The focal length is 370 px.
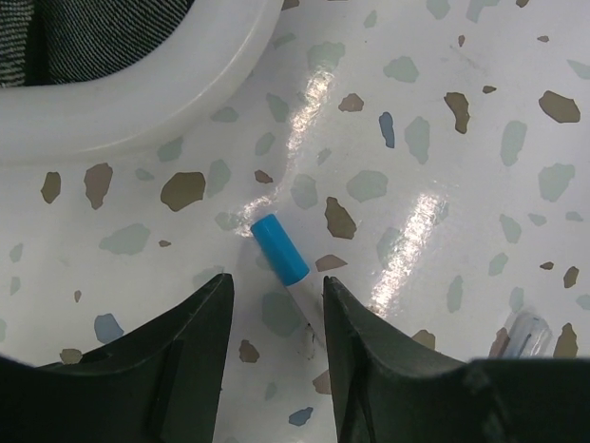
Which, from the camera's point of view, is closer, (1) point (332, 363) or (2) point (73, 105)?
(2) point (73, 105)

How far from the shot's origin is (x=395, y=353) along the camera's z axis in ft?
0.246

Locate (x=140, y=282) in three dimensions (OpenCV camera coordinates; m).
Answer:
(-0.069, 0.027, 0.165)

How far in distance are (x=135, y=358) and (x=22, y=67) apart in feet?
0.198

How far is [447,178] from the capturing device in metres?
0.167

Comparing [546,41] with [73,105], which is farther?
[546,41]

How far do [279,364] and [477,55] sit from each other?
0.546 ft

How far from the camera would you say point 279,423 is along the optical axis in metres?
0.167

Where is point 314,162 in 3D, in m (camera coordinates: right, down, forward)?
(0.008, -0.027, 0.166)

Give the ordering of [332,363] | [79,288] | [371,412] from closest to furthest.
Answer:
1. [371,412]
2. [332,363]
3. [79,288]

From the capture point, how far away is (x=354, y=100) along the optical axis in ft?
0.544

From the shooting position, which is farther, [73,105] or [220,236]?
[220,236]

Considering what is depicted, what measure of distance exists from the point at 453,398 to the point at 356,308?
6.9 cm

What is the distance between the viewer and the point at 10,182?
16.3cm

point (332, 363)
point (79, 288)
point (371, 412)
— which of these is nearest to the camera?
point (371, 412)

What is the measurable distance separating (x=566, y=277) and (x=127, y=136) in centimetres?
19.1

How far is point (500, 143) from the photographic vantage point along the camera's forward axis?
6.58 inches

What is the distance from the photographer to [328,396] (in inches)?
6.57

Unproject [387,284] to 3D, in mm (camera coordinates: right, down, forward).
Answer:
(42, 29, 167)

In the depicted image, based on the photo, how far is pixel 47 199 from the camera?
16.4cm

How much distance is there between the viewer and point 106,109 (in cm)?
6.1

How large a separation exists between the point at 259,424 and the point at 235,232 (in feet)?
0.287

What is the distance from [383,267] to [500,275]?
5.4cm
